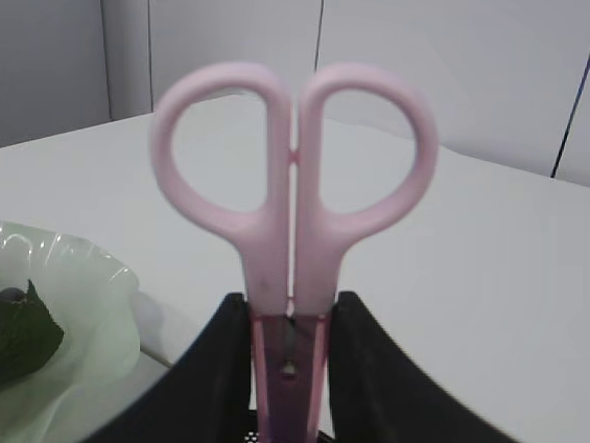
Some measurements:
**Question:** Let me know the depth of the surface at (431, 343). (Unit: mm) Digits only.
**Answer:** 376

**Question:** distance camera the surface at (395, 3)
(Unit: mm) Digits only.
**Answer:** 765

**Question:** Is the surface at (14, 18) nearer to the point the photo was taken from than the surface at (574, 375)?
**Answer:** no

